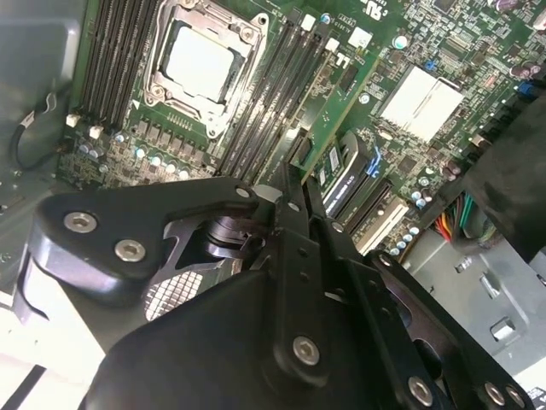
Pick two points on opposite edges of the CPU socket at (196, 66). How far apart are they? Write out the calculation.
True size ≈ 7.7 cm
Opposite edges: (150, 56), (250, 78)
Size in pixels = sqrt((250 - 150)^2 + (78 - 56)^2) = 102 px
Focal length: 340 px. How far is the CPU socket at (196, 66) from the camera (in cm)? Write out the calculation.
Distance = focal length * true size / size in pixels = 340 * 7.7 / 102 = 25.7 cm
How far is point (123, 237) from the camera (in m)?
0.076
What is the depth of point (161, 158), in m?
0.296
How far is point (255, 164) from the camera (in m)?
0.292
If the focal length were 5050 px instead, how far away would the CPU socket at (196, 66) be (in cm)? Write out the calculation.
Distance = focal length * true size / size in pixels = 5050 * 7.7 / 102 = 381.2 cm
